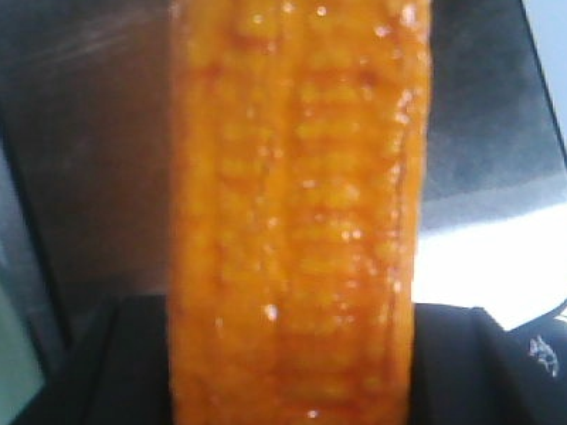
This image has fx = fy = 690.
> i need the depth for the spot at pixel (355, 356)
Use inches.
3.5 in.
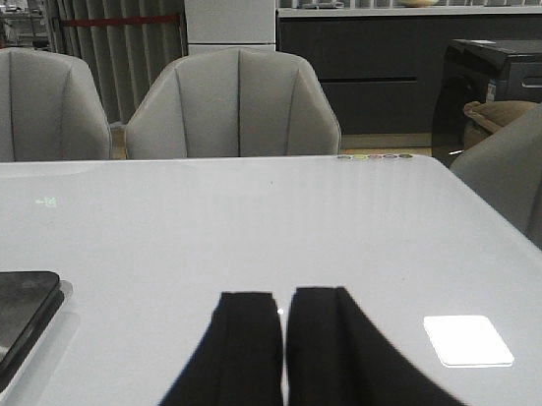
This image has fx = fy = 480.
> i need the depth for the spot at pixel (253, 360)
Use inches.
3.5 in.
